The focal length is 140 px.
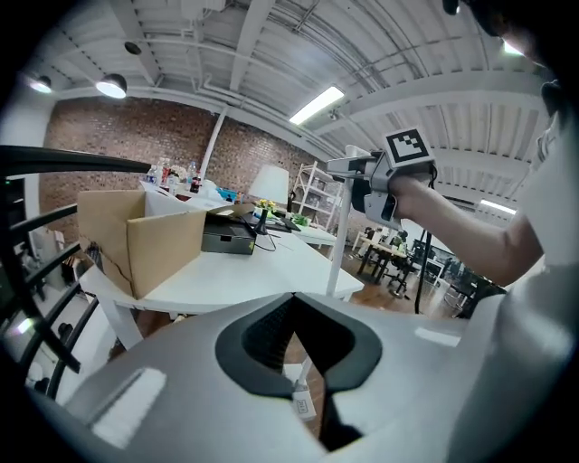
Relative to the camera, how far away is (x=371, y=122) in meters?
2.051

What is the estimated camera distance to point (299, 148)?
10.513 feet

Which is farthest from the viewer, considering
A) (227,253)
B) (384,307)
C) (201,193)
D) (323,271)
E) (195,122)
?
(195,122)

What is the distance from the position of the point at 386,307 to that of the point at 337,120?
3.175 m

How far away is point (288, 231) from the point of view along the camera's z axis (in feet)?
3.631

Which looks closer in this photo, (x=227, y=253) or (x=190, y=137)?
(x=227, y=253)

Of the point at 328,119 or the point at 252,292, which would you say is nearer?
the point at 252,292

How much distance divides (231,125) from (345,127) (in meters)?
2.487

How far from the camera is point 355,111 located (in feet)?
5.384

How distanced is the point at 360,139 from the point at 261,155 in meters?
2.424

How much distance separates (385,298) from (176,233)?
2.709 m

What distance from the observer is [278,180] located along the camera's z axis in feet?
2.170

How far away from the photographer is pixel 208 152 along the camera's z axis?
89.46 inches

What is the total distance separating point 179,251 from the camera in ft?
0.829

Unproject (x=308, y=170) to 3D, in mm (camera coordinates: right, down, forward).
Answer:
(477, -1406, 3201)

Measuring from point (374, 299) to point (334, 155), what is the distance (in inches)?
138.86

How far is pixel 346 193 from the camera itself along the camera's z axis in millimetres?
269

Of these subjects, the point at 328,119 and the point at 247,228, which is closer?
the point at 247,228

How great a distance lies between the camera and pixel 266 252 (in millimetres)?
535

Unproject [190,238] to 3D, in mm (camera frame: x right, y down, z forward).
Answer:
(-236, 26, 286)

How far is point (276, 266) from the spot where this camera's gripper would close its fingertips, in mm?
351

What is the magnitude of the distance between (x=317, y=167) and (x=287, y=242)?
3433mm

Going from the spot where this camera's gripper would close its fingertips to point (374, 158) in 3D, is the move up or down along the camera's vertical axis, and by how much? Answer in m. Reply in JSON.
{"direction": "up", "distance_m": 0.166}

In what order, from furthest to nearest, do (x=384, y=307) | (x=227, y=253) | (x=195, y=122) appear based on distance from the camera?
(x=195, y=122) → (x=384, y=307) → (x=227, y=253)

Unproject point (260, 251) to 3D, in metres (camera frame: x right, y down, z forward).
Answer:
(-0.114, 0.094, 0.521)

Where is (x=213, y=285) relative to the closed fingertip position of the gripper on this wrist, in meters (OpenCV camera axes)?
(-0.177, 0.076, 0.162)

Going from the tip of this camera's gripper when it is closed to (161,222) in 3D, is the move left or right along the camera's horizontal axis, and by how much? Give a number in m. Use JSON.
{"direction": "left", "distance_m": 0.225}
